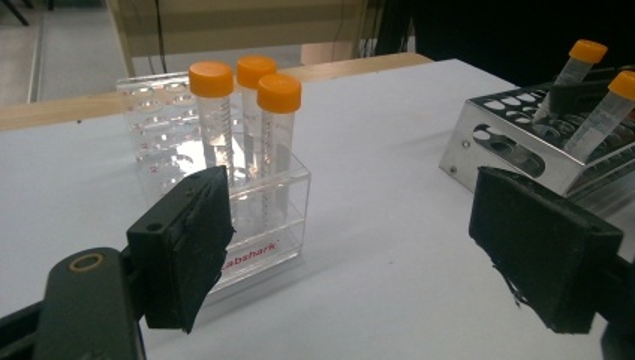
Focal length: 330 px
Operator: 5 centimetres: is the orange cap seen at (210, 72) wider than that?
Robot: no
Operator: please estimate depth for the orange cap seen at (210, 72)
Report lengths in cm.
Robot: ~15.4 centimetres
